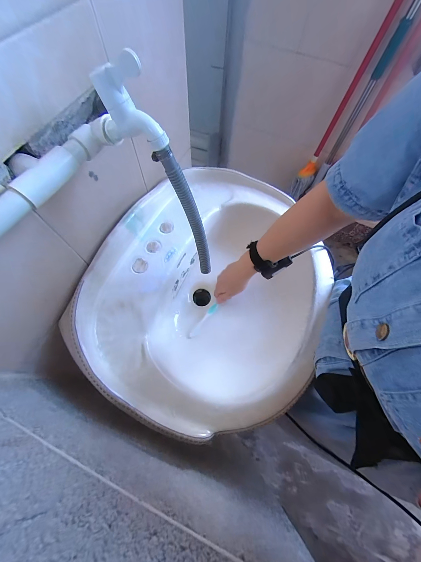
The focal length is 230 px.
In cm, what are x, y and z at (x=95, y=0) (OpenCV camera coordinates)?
(-12.5, -30.6, 24.7)

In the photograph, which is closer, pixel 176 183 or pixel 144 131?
pixel 144 131

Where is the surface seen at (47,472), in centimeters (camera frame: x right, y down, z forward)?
(-14.6, 17.1, 20.3)

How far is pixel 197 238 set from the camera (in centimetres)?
37.7

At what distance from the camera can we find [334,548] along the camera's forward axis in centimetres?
89.2

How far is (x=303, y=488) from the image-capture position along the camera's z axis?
953 mm

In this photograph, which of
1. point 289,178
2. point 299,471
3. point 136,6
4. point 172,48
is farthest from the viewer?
point 289,178

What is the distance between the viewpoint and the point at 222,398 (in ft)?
1.282

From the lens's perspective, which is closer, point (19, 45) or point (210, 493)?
point (19, 45)

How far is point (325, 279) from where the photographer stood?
1.635ft

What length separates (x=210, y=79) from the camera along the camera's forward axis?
97.8cm

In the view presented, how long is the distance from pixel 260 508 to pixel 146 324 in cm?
33.5

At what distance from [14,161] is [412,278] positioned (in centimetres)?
39.6

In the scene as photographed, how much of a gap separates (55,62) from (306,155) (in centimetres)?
113.7

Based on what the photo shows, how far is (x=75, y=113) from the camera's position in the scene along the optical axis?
0.281m

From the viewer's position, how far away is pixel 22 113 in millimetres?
232

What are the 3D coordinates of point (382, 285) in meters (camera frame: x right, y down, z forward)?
(0.151, 0.004, 0.198)

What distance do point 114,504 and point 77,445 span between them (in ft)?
0.297

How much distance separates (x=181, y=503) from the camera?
0.257 meters

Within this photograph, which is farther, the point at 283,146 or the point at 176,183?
the point at 283,146

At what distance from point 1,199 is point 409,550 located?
5.391 feet

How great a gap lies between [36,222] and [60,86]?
0.156 meters

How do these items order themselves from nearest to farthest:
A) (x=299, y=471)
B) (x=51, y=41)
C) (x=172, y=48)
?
1. (x=51, y=41)
2. (x=172, y=48)
3. (x=299, y=471)
